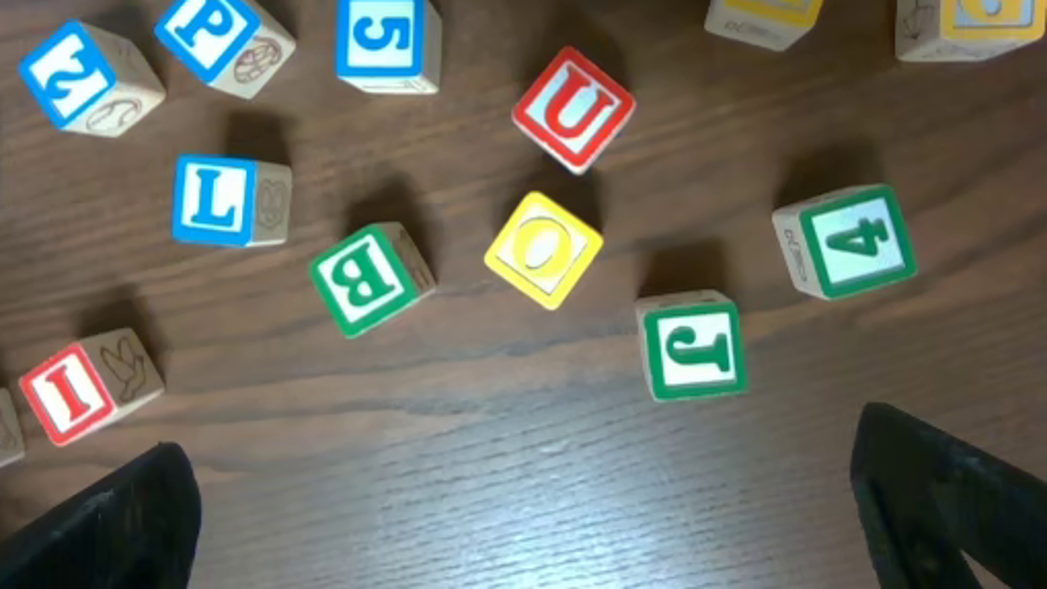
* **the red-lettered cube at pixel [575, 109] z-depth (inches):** 9
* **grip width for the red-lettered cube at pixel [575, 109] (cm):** 3
